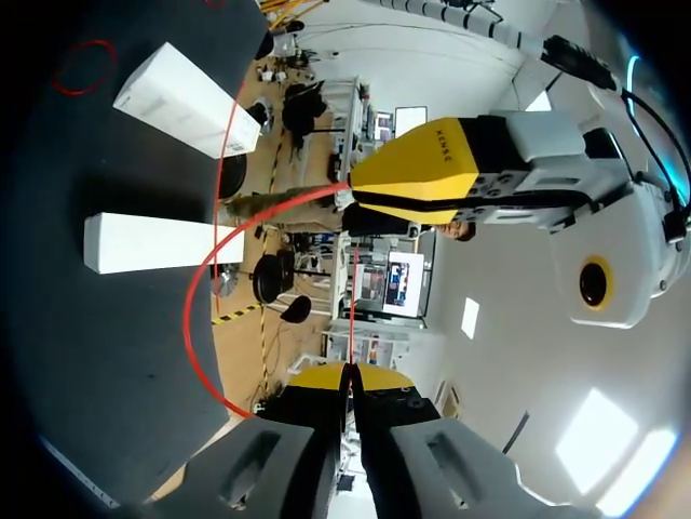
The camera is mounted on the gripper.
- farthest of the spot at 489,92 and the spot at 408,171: The spot at 489,92.
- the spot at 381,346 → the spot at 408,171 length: 4.73 meters.
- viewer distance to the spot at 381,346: 4.45 meters.
